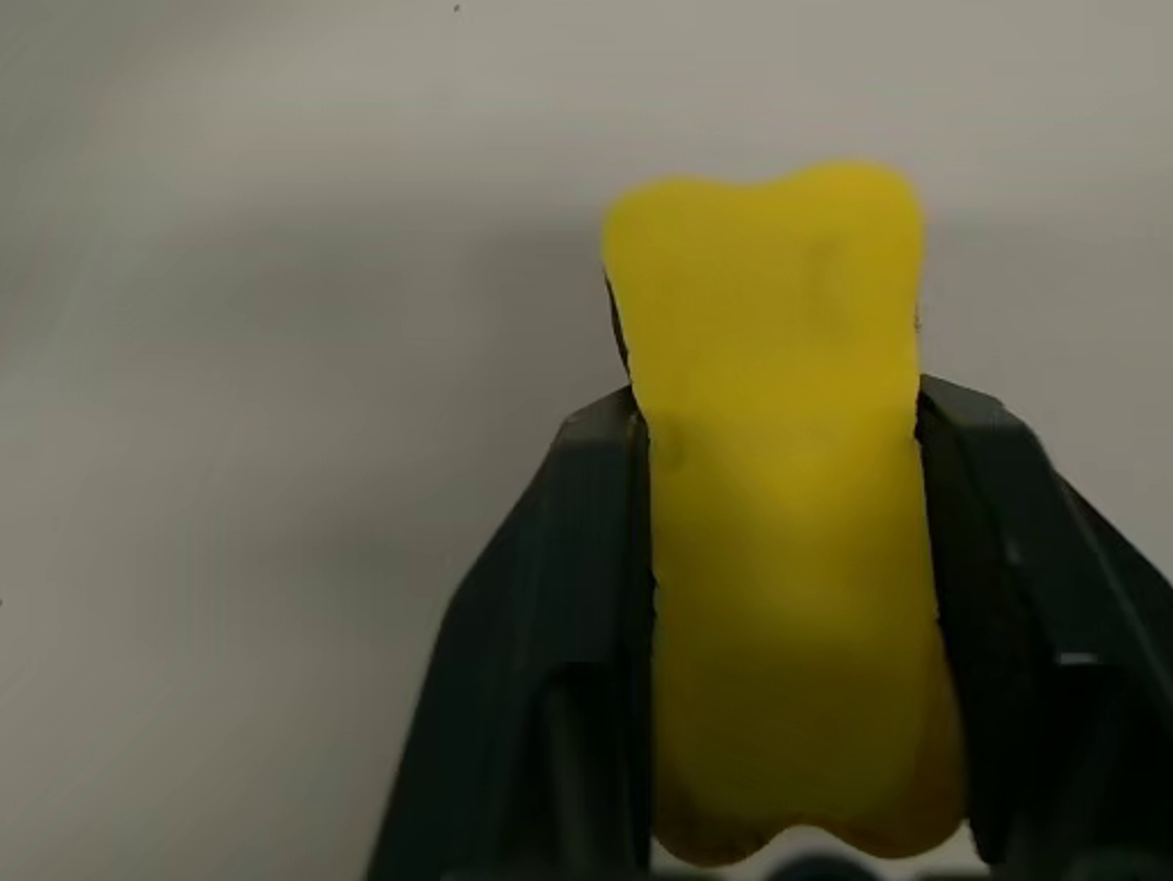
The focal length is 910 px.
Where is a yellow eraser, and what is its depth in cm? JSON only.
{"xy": [786, 516], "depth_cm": 8.2}
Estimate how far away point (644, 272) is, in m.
0.094
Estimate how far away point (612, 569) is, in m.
0.065
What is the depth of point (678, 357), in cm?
8.9
